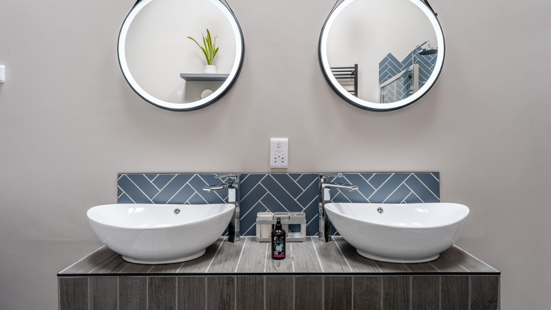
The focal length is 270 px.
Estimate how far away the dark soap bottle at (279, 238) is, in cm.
96.7
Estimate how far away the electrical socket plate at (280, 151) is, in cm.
124.9
